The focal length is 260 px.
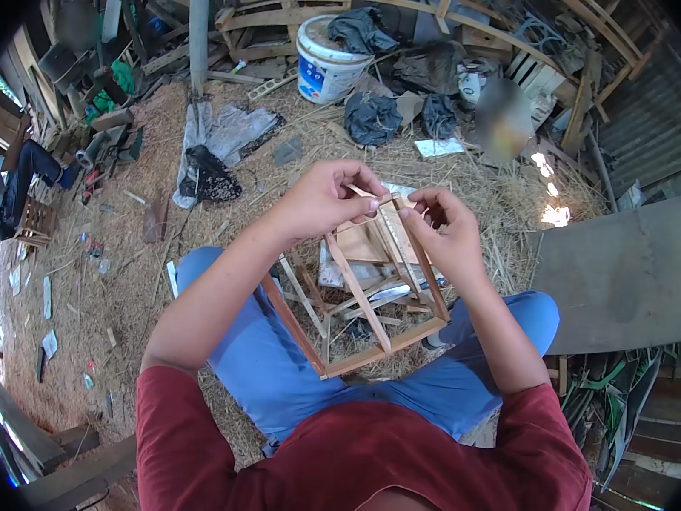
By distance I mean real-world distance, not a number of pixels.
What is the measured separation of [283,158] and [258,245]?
778 mm

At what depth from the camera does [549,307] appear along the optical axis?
0.39m

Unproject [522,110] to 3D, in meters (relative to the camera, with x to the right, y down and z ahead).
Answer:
(0.929, -0.755, 0.949)

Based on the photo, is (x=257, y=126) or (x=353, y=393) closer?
(x=353, y=393)

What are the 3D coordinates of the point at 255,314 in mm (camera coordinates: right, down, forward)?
(-126, 86, 364)

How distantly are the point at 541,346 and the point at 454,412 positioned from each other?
0.710ft

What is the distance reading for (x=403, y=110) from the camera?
98.0 cm

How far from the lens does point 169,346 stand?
9.96 inches

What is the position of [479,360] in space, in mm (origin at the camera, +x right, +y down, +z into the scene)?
(270, 205, 430)

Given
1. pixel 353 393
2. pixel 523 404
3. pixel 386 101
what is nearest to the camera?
pixel 523 404

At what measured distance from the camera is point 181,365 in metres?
0.28

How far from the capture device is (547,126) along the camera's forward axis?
1.07 metres

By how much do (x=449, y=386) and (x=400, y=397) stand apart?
98mm

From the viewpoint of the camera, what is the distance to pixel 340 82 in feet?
2.87

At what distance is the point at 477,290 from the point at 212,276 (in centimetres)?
31.6

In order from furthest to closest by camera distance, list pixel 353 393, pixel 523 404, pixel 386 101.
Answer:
pixel 386 101, pixel 353 393, pixel 523 404

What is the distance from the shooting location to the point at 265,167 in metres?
0.95

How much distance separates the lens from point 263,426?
15.72 inches

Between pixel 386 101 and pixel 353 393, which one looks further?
pixel 386 101

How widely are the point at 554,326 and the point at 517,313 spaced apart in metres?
0.09

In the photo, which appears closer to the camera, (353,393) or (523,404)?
(523,404)

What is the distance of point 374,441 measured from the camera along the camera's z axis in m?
0.24

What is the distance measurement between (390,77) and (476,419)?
1.45 metres
